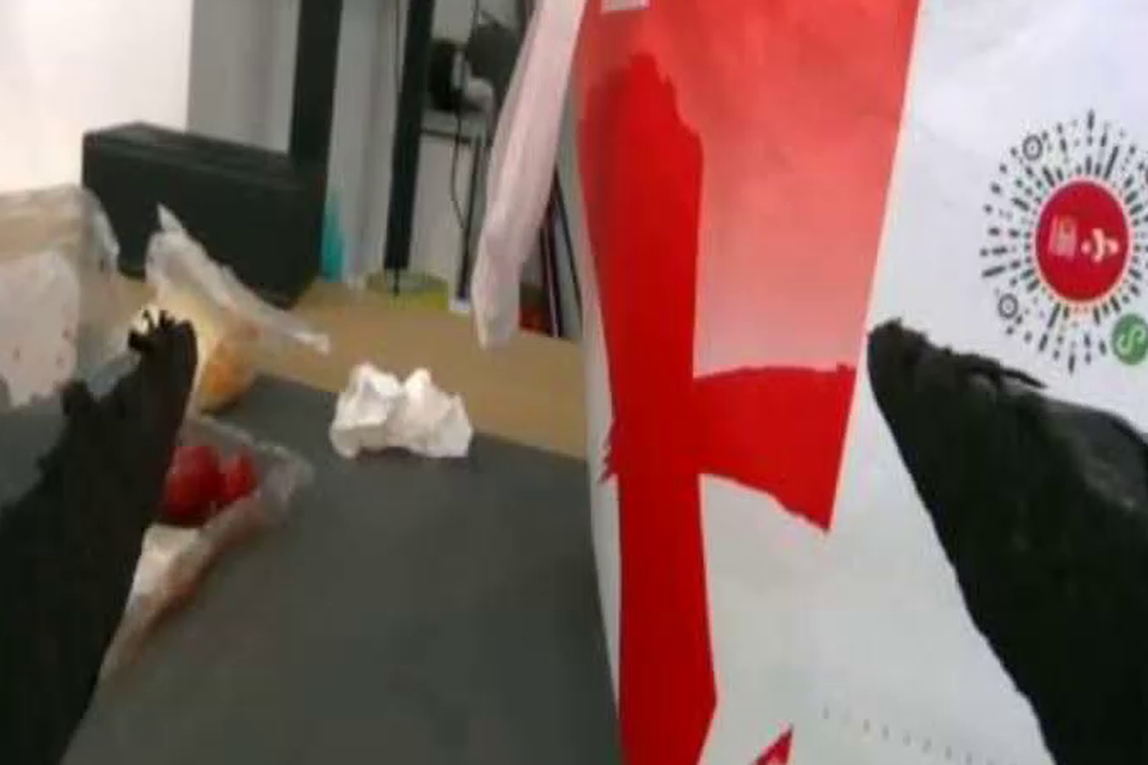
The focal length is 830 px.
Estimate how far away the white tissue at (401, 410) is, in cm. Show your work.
True size: about 8.7 cm
Opposite edges: (336, 410), (464, 410)
Size in the image = 464 - 336 = 128 px
Depth = focal length * true size / size in the image = 830 * 8.7 / 128 = 56.4 cm
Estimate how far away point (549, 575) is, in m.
0.46
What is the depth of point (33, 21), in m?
0.91
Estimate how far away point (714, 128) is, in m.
0.23
